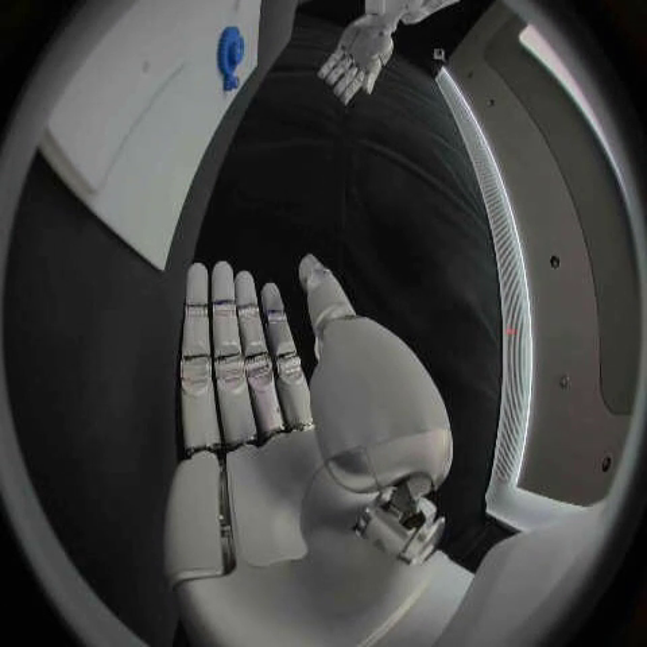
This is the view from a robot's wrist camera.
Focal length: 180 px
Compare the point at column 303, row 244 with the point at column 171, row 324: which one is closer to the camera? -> the point at column 171, row 324
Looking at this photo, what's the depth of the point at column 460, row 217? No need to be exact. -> 87 cm
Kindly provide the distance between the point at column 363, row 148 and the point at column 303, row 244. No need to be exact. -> 59 cm
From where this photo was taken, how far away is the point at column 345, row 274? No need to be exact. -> 69 cm
